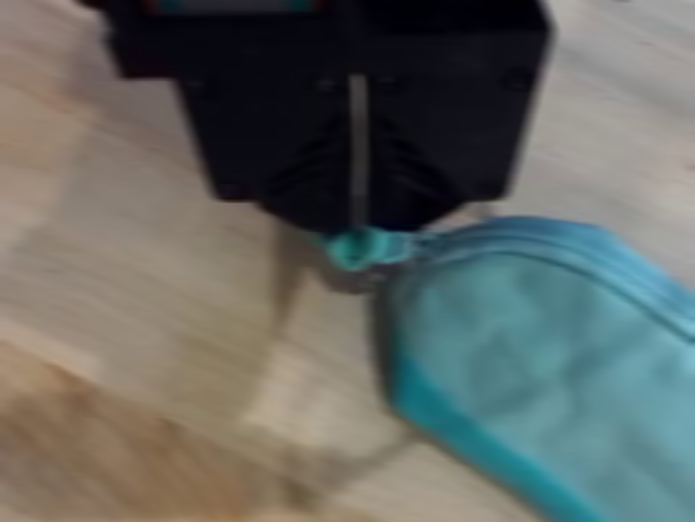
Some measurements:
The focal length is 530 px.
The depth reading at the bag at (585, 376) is 14.3 centimeters.
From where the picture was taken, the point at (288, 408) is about 20.2 centimeters away.
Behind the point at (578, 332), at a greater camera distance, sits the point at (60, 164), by 8.3 centimeters.
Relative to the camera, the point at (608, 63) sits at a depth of 27.6 centimeters.
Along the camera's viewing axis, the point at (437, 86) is 11.5 centimeters out.
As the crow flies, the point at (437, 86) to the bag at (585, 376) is 8.8 centimeters.
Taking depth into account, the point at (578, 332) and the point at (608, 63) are 19.8 centimeters apart.
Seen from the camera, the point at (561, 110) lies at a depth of 26.2 centimeters.
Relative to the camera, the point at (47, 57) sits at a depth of 23.9 centimeters.
